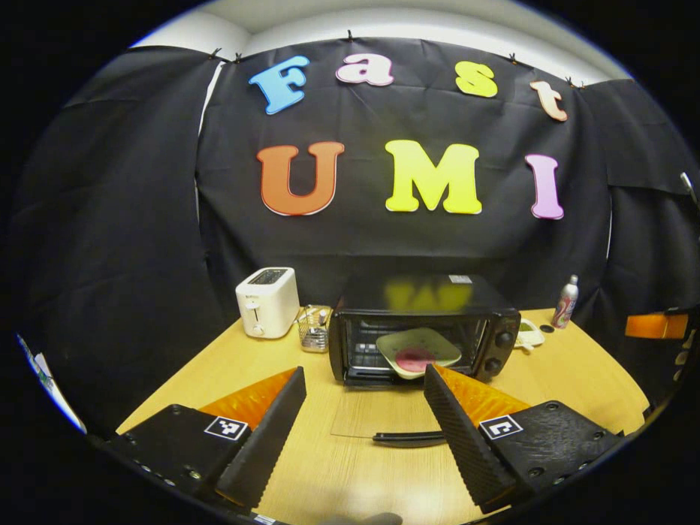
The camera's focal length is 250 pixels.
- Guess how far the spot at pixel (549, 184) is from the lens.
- I'd estimate 24.1 inches.
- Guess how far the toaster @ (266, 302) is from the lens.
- I'd estimate 21.0 inches.
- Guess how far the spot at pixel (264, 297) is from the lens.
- I'd estimate 20.9 inches.
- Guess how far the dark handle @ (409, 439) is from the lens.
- I'd estimate 9.8 inches.
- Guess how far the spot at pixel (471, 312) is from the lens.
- I'd estimate 13.2 inches.
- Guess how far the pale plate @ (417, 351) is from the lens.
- I'd estimate 16.4 inches.
